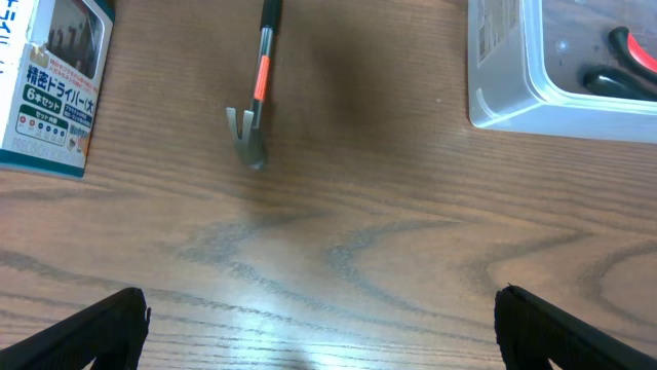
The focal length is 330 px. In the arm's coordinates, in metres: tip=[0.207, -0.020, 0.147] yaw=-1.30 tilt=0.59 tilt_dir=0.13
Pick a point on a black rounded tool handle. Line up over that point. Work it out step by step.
Black rounded tool handle: pixel (268, 19)
Going straight down, the gripper lands at: (309, 256)
Error right in the image ≈ -0.035 m
Error up in the image ≈ 0.180 m
Image right, in the arm's axes = (cos(yaw), sin(yaw)) = (cos(-1.30), sin(-1.30)) = (0.267, -0.964)
Image up, in the arm's axes = (-sin(yaw), cos(yaw)) = (0.964, 0.267)
Move = error right * image right + error up * image up = -0.035 * (0.267, -0.964) + 0.180 * (0.964, 0.267) = (0.164, 0.082) m
Goal = tip + move = (0.207, -0.020) + (0.164, 0.082) = (0.371, 0.062) m
Distance to move = sqrt(0.164^2 + 0.082^2) = 0.183 m
Lined up before the move (within 0.02 m)? 0.183 >= 0.02, so no
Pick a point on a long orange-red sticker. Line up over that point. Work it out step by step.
Long orange-red sticker: pixel (263, 73)
Going straight down, the gripper lands at: (309, 256)
Error right in the image ≈ -0.036 m
Error up in the image ≈ 0.130 m
Image right, in the arm's axes = (cos(yaw), sin(yaw)) = (cos(-1.30), sin(-1.30)) = (0.267, -0.964)
Image up, in the arm's axes = (-sin(yaw), cos(yaw)) = (0.964, 0.267)
Move = error right * image right + error up * image up = -0.036 * (0.267, -0.964) + 0.130 * (0.964, 0.267) = (0.116, 0.069) m
Goal = tip + move = (0.207, -0.020) + (0.116, 0.069) = (0.323, 0.049) m
Distance to move = sqrt(0.116^2 + 0.069^2) = 0.135 m
Lined up before the move (within 0.02 m)? 0.135 >= 0.02, so no
